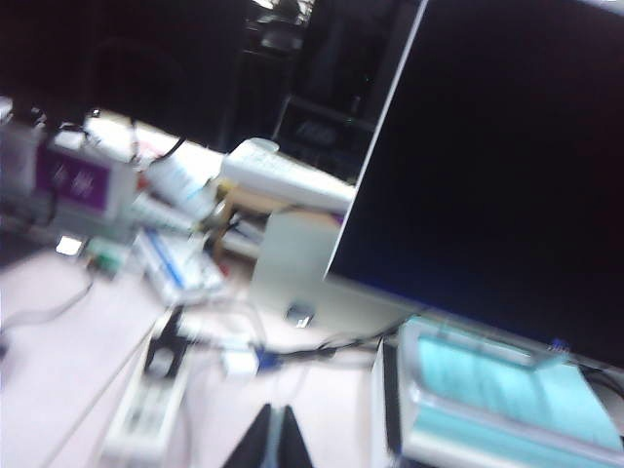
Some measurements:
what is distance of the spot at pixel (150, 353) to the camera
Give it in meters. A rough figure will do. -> 0.47 m.
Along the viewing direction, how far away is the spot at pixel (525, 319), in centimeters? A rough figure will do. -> 47 cm.
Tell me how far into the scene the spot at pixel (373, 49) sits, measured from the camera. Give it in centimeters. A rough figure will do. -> 74 cm.
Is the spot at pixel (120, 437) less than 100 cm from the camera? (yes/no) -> Yes.
